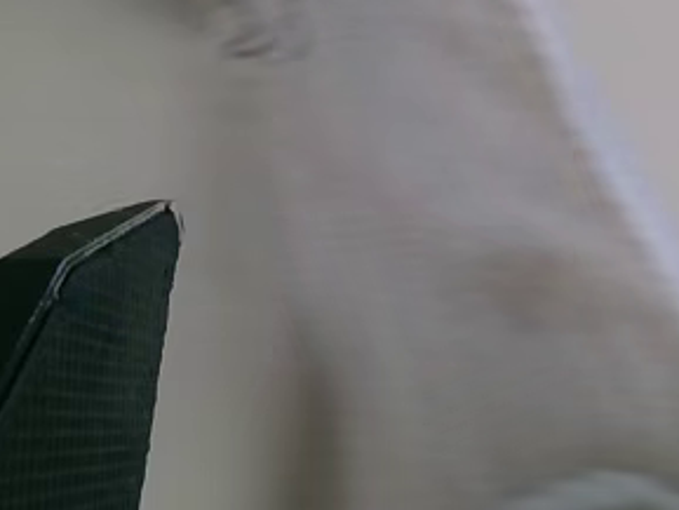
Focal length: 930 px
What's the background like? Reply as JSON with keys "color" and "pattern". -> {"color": "off-white", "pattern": "plain"}
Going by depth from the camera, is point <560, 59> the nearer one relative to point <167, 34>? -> no
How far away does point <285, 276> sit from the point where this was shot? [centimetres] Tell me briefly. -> About 19.1 cm.
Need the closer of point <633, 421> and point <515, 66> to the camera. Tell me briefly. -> Should be point <633, 421>.
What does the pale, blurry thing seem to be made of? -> It seems to be made of soft fabric.
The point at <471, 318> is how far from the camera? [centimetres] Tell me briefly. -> The camera is 19.4 cm from the point at <471, 318>.
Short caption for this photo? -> Blurry pale fabric beside a dark gripper finger
